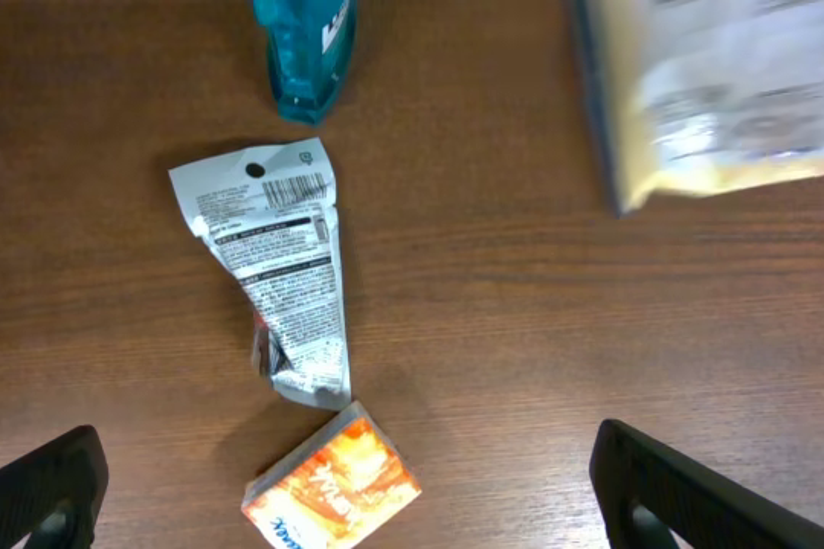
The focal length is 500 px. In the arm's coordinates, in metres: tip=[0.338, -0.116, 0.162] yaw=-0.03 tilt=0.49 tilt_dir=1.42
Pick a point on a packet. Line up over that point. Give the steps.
Packet: pixel (257, 192)
Where the gripper would land: (330, 352)
Gap right in the picture ~ -0.037 m
Gap up in the picture ~ 0.077 m
Picture right, in the arm's axes = (cos(yaw), sin(yaw)) = (cos(-0.03), sin(-0.03)) = (1.000, -0.030)
Picture up, in the arm's axes = (-sin(yaw), cos(yaw)) = (0.030, 1.000)
Move = gap right * picture right + gap up * picture up = -0.037 * (1.000, -0.030) + 0.077 * (0.030, 1.000) = (-0.035, 0.078) m
New position = tip + move = (0.338, -0.116) + (-0.035, 0.078) = (0.303, -0.038) m
Distance to move = sqrt((-0.035)**2 + 0.078**2) = 0.085 m
Lined up already (within 0.02 m)? 0.085 >= 0.02, so no
